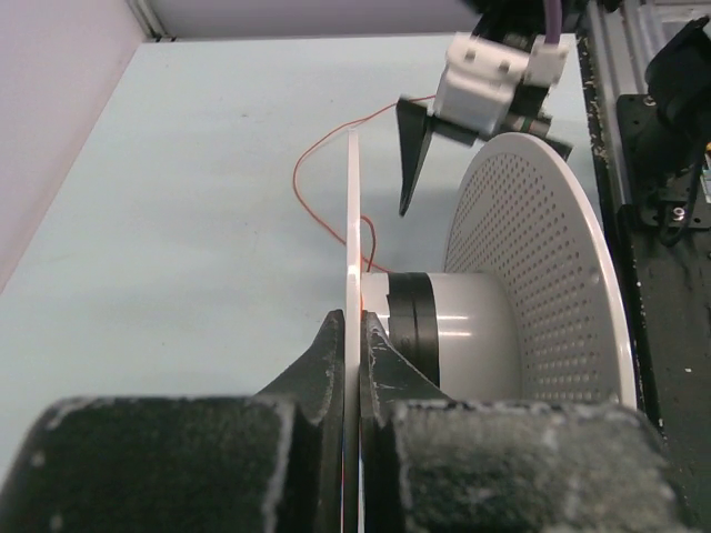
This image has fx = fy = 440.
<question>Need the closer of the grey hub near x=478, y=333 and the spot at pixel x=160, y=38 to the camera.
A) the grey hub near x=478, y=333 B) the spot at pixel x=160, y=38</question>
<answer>A</answer>
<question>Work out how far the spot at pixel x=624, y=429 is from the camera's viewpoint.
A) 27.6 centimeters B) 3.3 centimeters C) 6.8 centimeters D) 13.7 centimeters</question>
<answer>B</answer>
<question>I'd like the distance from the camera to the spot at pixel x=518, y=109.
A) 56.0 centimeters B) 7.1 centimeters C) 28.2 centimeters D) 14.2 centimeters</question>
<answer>C</answer>
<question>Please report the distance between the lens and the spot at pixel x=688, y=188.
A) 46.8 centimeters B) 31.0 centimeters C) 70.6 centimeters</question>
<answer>A</answer>
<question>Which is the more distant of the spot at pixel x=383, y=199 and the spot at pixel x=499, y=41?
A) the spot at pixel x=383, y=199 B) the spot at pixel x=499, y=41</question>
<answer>A</answer>
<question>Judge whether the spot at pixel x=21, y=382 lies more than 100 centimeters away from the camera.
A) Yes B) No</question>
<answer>B</answer>
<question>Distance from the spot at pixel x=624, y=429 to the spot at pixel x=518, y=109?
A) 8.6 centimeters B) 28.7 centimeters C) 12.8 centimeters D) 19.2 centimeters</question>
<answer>B</answer>
